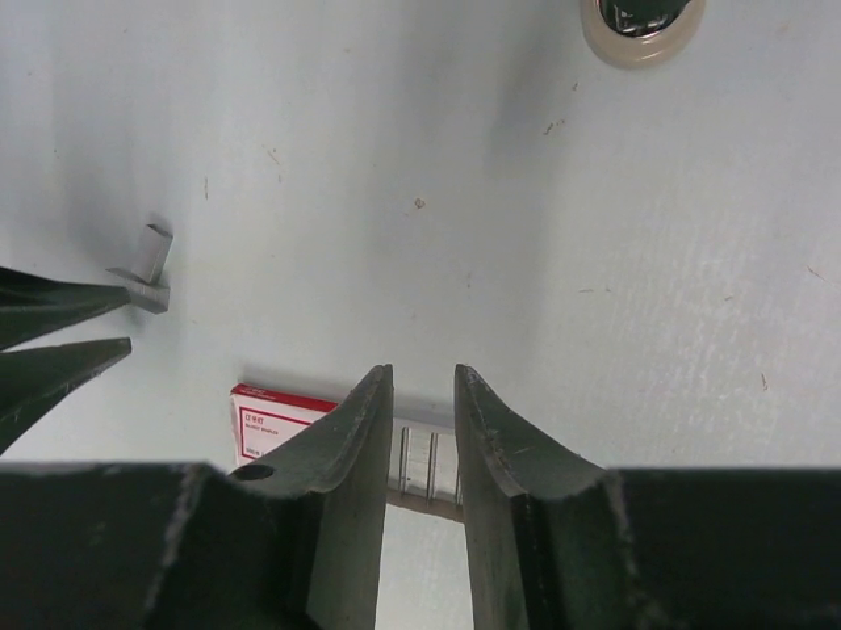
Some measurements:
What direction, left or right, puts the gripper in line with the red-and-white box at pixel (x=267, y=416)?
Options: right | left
left
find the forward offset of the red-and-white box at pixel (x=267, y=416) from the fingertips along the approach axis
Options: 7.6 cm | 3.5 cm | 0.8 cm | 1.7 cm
3.5 cm
